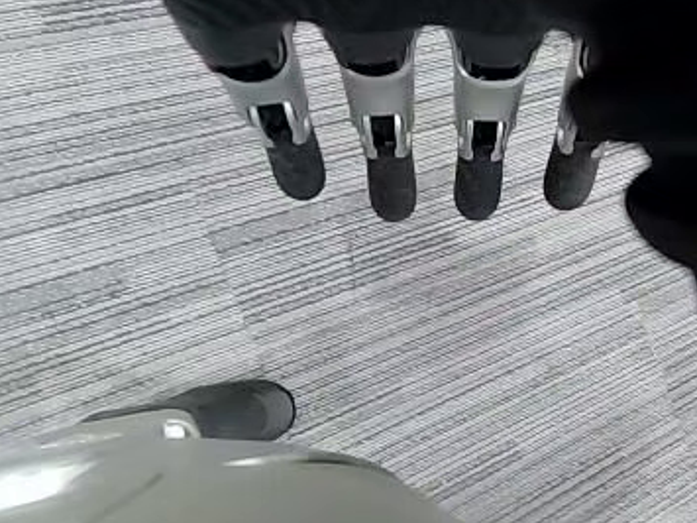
For the spot at (342, 46) and the spot at (603, 411), which is farther from the camera?
A: the spot at (603, 411)
B: the spot at (342, 46)
A
At what distance from the camera does the spot at (662, 278) appear?
A: 18 inches
B: 27 inches
B
how far apart the spot at (342, 431) and the spot at (662, 278)
A: 16 inches
B: 25 inches
C: 58 inches
D: 38 inches
A
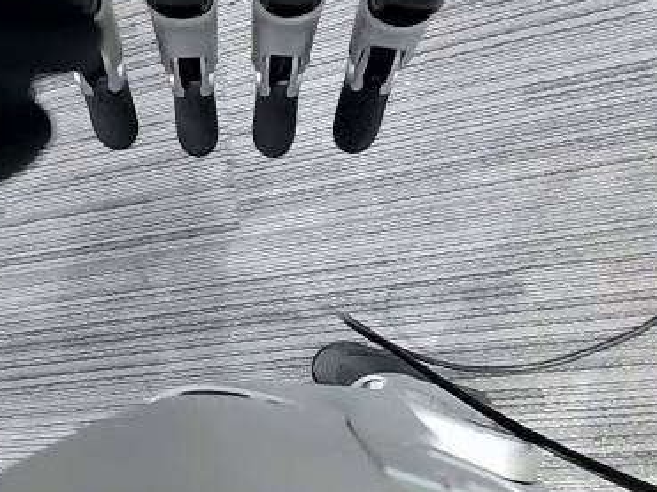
For the spot at (48, 126) and the spot at (558, 172), which is farther from the camera?
A: the spot at (48, 126)
B: the spot at (558, 172)
B
At what distance from the camera does the spot at (48, 475) appear?
A: 6 inches
B: 3 inches
B
how far apart the spot at (107, 169) and the spot at (558, 172)
A: 8 inches
B: 5 inches
C: 19 inches
D: 13 inches
C
